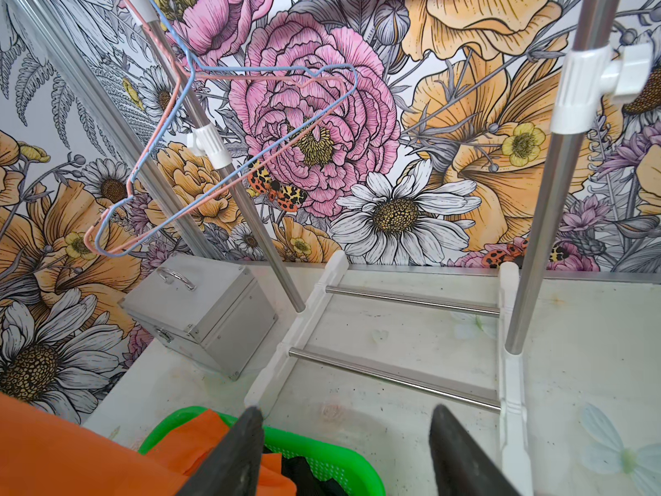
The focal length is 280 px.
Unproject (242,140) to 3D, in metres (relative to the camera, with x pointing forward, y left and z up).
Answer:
(0.632, 0.192, 0.218)

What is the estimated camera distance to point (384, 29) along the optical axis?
1.382 feet

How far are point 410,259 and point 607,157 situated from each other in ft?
1.26

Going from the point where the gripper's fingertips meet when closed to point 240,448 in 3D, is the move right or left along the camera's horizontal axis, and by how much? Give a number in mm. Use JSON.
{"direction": "left", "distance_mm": 30}

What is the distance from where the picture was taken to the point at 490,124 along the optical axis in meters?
0.44

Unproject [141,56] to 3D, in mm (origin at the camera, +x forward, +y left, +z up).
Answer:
(588, 372, 354)

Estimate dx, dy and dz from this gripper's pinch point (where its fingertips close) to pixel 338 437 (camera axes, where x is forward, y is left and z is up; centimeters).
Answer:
(34.4, -0.8, -23.2)

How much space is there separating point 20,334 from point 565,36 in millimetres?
1014

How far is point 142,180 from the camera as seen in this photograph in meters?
0.76

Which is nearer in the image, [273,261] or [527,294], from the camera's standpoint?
[527,294]

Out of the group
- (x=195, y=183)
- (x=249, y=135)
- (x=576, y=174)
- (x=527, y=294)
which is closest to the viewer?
(x=527, y=294)

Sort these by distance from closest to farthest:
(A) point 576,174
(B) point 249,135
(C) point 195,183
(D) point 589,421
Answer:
(D) point 589,421
(A) point 576,174
(B) point 249,135
(C) point 195,183

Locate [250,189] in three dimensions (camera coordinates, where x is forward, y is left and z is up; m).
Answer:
(0.713, 0.199, 0.135)

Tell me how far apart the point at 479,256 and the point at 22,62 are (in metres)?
0.98

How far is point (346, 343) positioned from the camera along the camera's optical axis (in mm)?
557

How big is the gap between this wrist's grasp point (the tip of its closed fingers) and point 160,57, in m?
0.40

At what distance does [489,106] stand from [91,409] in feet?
3.27

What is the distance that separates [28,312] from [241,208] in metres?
0.51

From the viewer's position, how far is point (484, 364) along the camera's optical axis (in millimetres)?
448

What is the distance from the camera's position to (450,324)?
51.8 centimetres

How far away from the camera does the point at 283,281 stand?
1.733 feet

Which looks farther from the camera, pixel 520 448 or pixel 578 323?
pixel 578 323

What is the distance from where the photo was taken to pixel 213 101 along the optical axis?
59.7 cm

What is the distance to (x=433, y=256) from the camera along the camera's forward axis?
64.5 centimetres

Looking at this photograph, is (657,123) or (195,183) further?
(195,183)

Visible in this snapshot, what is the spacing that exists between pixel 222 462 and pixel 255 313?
55.6 cm

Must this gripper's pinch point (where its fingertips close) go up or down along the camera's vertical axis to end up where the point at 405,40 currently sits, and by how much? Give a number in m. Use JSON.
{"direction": "up", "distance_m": 0.341}
